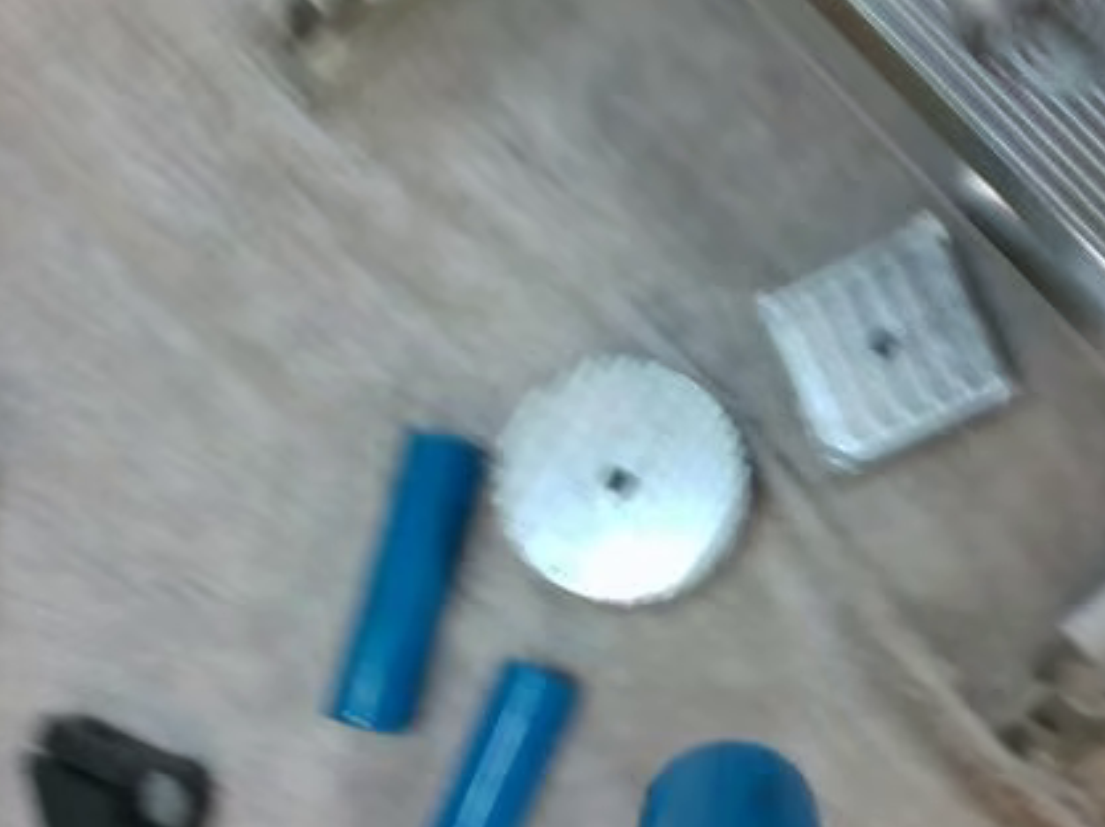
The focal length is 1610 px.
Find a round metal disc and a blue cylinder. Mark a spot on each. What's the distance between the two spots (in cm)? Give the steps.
Round metal disc: at (621, 470), depth ≈ 31.5 cm
Blue cylinder: at (380, 682), depth ≈ 33.1 cm
Gap across the image ≈ 6.5 cm
Depth gap = 33.1 - 31.5 = 1.6 cm
Distance = √(gap across the image² + depth gap²) = √(6.5² + 1.6²) = 6.7 cm
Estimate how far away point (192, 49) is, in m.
0.363
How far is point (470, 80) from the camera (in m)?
0.352
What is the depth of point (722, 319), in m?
0.341
